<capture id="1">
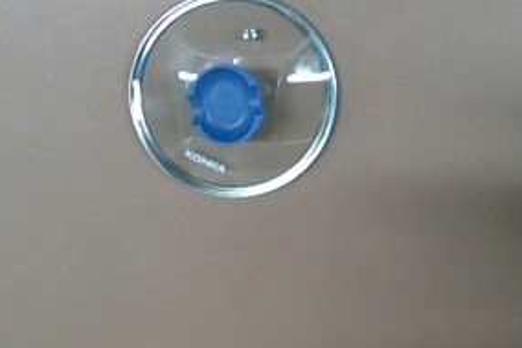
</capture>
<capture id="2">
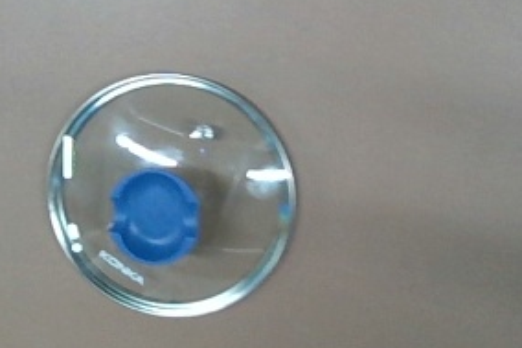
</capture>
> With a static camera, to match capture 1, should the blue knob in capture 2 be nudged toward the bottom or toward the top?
toward the top
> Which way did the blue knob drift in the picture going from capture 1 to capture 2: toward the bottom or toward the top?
toward the bottom
